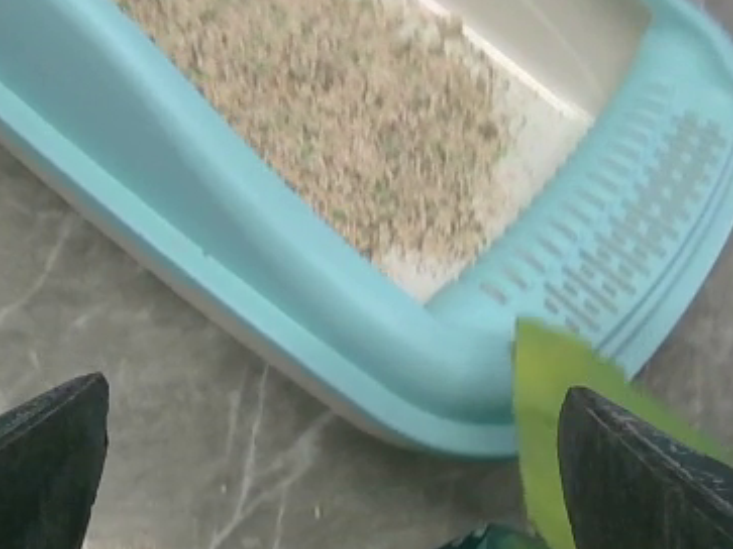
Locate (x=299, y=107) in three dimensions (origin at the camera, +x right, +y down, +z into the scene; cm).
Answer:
(-4.1, -10.1, 48.6)

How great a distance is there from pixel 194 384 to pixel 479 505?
0.520 feet

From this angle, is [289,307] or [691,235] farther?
[691,235]

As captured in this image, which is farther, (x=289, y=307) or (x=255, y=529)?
(x=255, y=529)

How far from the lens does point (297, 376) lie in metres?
0.365

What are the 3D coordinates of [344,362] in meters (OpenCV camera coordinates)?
(-0.009, 0.036, 0.322)

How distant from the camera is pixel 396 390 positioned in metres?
0.319

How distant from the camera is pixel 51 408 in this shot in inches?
4.86

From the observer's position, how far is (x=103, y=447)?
14.9cm

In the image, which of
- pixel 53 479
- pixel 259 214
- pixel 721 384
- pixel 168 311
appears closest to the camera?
pixel 53 479

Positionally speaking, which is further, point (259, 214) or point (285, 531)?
point (285, 531)

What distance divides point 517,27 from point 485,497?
31.4cm

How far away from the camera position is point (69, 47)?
0.309 m

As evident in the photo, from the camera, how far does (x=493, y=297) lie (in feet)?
1.130

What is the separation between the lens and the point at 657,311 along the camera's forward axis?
367 millimetres

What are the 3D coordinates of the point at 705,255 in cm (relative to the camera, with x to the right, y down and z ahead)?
(16.8, -0.9, 39.1)

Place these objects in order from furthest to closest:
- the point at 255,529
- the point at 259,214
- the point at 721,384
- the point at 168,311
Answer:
the point at 721,384
the point at 168,311
the point at 255,529
the point at 259,214

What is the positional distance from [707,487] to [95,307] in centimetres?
36.4

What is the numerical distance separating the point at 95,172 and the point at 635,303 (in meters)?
0.243

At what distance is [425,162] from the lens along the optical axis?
0.486 metres

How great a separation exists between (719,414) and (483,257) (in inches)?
7.89

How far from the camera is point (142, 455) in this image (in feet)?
1.243

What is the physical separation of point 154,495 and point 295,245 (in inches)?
5.89
